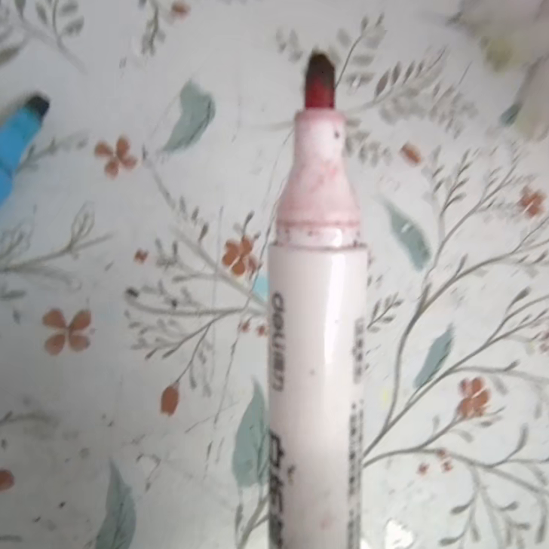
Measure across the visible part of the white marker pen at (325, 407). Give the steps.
Actual size ≈ 1.4 cm
Edge pixels: (269, 407), (360, 407)
Size in the image = 360 - 269 = 91 px
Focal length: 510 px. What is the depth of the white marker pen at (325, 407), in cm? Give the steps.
Distance = focal length · actual size / size in the image = 510 · 1.4 / 91 = 7.8 cm
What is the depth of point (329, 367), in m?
0.07
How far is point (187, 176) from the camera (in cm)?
17.3
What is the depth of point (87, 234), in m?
0.16
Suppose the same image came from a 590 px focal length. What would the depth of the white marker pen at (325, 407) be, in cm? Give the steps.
Distance = focal length · actual size / size in the image = 590 · 1.4 / 91 = 9.1 cm
